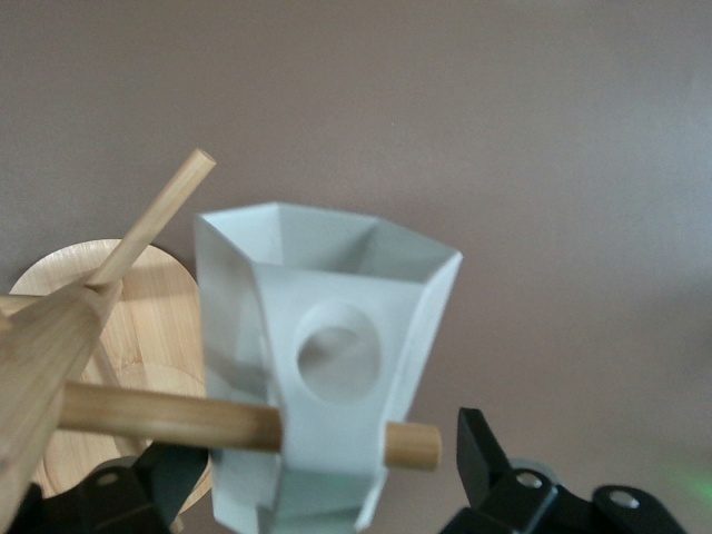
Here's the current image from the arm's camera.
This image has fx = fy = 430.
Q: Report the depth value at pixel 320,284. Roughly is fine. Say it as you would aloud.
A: four inches
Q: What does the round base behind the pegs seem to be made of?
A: It seems to be made of light-coloured wood.
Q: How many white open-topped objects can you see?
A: There is one white open-topped object.
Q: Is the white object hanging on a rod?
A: Yes, a rod passes through the white object.
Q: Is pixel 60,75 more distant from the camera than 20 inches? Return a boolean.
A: false
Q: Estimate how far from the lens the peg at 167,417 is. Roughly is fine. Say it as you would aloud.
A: four inches
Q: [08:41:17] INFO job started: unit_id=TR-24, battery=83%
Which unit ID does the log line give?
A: The log line gives the unit ID TR-24.
